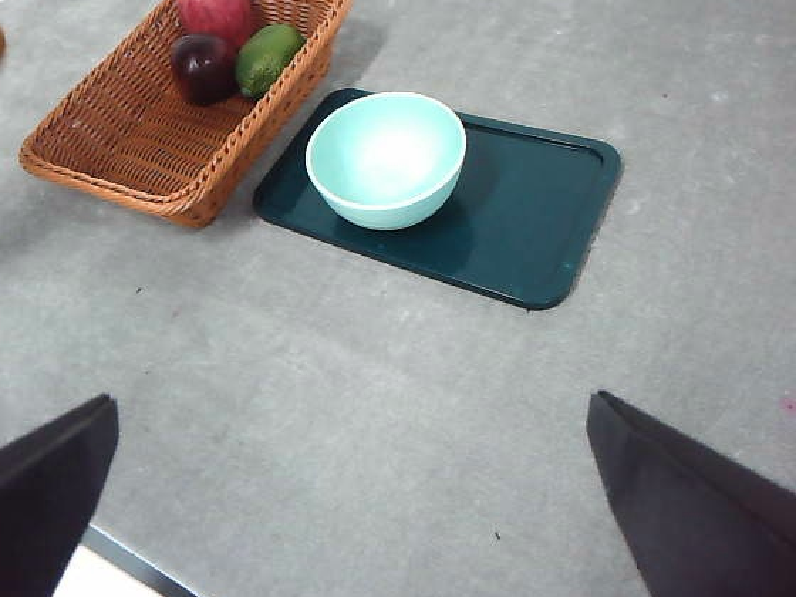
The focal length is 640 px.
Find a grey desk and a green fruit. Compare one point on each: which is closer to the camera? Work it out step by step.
Grey desk: at (356, 390), depth ≈ 42.7 cm
Green fruit: at (267, 56), depth ≈ 56.2 cm
Compare the depths: 42.7 < 56.2
Answer: grey desk
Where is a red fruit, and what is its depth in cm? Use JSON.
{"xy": [215, 6], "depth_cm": 59.6}
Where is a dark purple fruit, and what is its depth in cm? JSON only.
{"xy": [203, 64], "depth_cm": 56.7}
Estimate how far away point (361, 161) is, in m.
0.513
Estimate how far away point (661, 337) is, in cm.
41.4
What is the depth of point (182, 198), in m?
0.478
